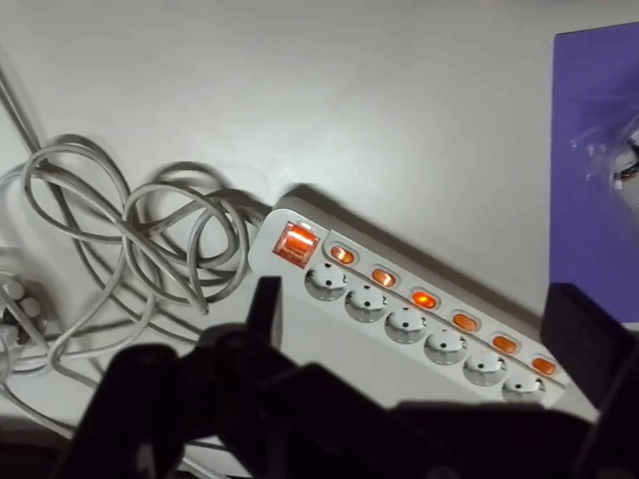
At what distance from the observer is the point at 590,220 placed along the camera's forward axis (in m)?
0.421

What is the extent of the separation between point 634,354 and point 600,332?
1.4 cm

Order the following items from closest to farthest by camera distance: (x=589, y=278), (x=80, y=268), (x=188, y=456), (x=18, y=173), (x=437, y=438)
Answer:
(x=437, y=438), (x=589, y=278), (x=18, y=173), (x=80, y=268), (x=188, y=456)

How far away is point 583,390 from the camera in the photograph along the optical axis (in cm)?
13.6

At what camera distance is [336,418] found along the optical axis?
0.083 m

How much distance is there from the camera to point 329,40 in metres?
0.399

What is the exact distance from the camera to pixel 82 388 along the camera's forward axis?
1.957 ft

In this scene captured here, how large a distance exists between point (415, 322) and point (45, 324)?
0.419m

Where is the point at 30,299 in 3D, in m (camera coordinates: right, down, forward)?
(-0.321, 0.066, 0.546)

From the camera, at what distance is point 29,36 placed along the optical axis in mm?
438

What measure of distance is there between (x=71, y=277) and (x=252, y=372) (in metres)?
0.502

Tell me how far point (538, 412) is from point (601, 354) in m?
0.046

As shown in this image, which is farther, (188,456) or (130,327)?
(188,456)

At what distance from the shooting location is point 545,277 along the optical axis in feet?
1.470

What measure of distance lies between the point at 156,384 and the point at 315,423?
0.036 meters

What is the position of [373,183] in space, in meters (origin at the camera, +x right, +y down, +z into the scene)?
(0.049, -0.050, 0.441)

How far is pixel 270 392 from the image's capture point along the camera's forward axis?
93mm

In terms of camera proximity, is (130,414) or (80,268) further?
(80,268)

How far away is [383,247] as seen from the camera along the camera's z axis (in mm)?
448

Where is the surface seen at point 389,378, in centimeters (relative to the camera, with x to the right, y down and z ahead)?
(7.5, 14.9, 52.1)

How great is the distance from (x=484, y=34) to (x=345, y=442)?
1.243 ft

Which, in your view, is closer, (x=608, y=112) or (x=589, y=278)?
(x=608, y=112)

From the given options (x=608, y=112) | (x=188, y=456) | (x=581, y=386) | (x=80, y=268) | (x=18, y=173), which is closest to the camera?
(x=581, y=386)
